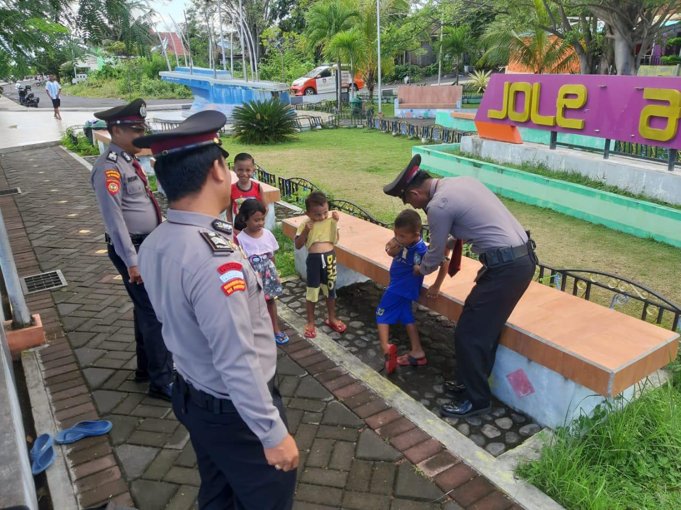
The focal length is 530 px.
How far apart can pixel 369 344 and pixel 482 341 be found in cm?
132

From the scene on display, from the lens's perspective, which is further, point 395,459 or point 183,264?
point 395,459

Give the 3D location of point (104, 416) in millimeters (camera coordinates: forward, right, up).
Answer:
(3611, -1616, -1104)

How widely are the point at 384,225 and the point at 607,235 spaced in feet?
10.9

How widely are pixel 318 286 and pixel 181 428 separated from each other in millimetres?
1666

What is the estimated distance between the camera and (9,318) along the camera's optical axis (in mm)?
5055

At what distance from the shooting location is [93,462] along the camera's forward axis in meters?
3.16

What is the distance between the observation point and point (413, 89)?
2202 cm

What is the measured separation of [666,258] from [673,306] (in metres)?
3.28

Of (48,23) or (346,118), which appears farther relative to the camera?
(346,118)

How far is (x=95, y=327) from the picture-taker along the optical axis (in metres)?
4.88

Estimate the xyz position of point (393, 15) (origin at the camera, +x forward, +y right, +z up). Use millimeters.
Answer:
(26500, 2661, 12062)

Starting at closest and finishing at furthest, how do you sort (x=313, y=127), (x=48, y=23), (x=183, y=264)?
(x=183, y=264), (x=48, y=23), (x=313, y=127)

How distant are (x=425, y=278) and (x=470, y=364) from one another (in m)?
1.06

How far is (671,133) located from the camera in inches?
294

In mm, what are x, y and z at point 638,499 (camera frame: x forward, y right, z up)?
(2785, 1575, -1290)

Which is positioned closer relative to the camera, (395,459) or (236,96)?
(395,459)

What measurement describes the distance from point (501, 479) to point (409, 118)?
20129 millimetres

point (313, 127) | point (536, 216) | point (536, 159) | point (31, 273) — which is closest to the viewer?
point (31, 273)

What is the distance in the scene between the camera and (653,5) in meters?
12.3

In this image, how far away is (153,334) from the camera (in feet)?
11.9

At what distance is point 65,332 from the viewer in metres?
4.77

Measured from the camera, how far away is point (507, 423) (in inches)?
139
